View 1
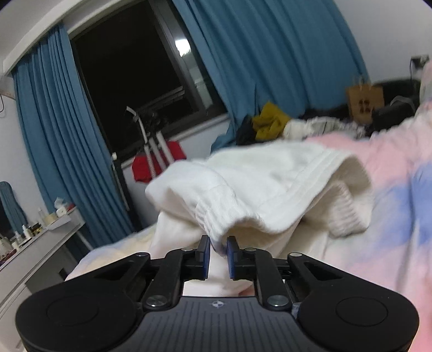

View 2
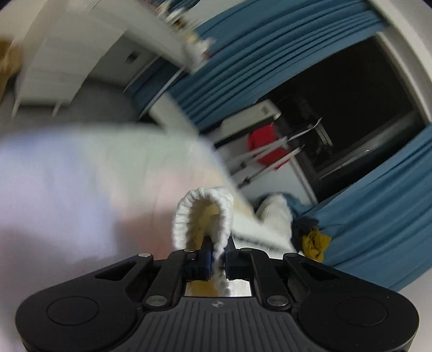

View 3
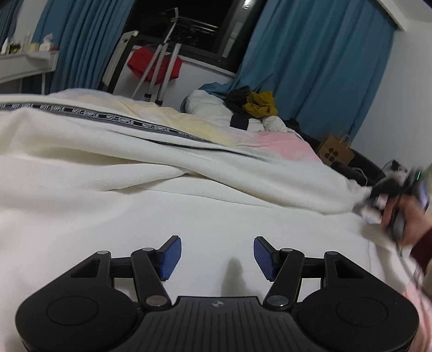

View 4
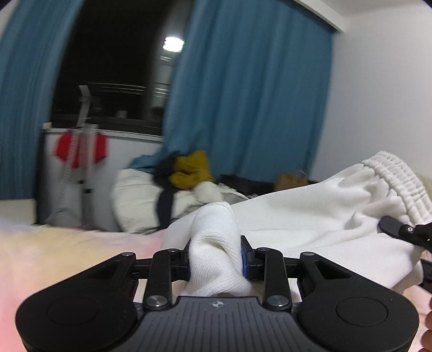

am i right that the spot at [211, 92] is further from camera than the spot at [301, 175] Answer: nope
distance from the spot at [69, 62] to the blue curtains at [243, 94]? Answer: 1.64 m
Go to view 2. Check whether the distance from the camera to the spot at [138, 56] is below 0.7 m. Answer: nope
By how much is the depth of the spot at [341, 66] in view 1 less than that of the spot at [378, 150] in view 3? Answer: 0.25 m
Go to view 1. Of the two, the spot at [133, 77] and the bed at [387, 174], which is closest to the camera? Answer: the bed at [387, 174]
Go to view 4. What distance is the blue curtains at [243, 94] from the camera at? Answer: 1.63 m
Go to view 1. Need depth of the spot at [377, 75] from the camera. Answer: 1.27 m
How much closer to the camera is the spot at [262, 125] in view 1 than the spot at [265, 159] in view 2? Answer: 0.33 m
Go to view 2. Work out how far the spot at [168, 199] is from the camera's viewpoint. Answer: 0.39 m
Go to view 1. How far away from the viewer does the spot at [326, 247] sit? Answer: 0.27 m
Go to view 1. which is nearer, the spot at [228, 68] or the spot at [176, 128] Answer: the spot at [228, 68]
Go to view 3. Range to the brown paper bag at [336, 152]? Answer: 1.65 m
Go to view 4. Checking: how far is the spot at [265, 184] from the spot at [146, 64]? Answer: 1.54 m
